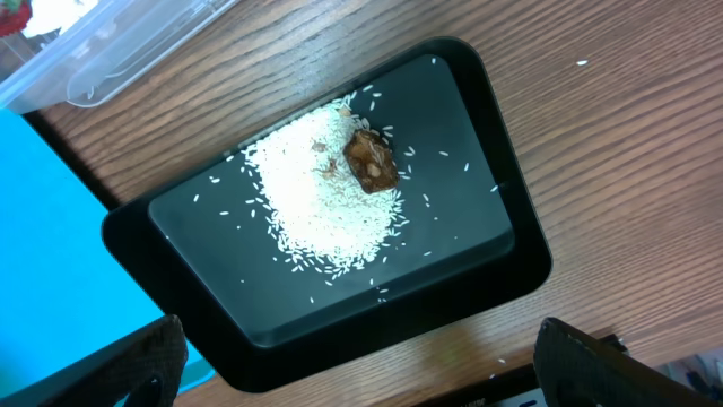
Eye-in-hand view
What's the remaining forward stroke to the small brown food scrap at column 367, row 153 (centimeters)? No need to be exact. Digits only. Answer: 16
